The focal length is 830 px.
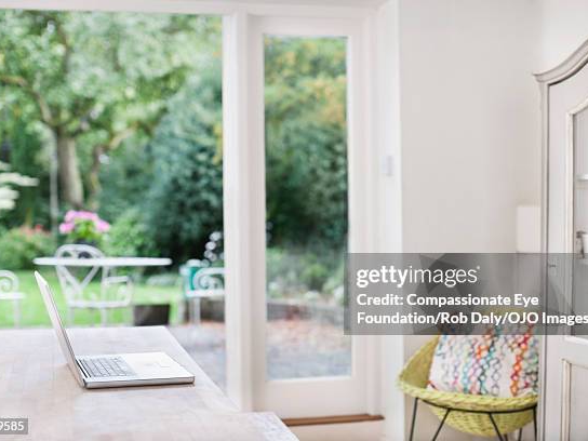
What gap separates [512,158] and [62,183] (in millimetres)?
4786

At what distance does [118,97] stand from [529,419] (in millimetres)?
5079

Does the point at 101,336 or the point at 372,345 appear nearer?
the point at 101,336

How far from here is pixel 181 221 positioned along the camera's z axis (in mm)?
7500

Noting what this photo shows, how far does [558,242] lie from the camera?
3284mm

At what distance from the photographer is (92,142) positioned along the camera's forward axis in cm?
768

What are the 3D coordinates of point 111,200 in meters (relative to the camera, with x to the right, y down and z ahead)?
(-1.69, -0.19, 7.71)

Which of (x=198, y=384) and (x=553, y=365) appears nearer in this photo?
(x=198, y=384)

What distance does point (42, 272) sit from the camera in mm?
7626

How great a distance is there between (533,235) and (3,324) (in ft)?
17.0

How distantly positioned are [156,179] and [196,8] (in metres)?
3.70

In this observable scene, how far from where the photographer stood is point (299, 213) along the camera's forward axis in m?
4.46

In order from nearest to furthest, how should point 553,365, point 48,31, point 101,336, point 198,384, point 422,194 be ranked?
point 198,384 → point 101,336 → point 553,365 → point 422,194 → point 48,31

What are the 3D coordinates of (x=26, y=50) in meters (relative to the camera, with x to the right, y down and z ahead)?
(-2.26, -1.44, 6.98)

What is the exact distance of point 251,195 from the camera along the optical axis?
420 centimetres

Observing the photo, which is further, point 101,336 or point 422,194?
point 422,194

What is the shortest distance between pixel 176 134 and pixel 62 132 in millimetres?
1070

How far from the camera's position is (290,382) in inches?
170

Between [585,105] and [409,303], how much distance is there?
4.40 ft

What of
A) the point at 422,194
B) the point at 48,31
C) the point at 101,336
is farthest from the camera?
the point at 48,31

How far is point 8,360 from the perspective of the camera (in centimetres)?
230

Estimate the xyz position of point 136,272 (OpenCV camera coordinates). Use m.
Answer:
(-1.44, 0.48, 7.61)

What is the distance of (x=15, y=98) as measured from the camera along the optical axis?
7249 mm
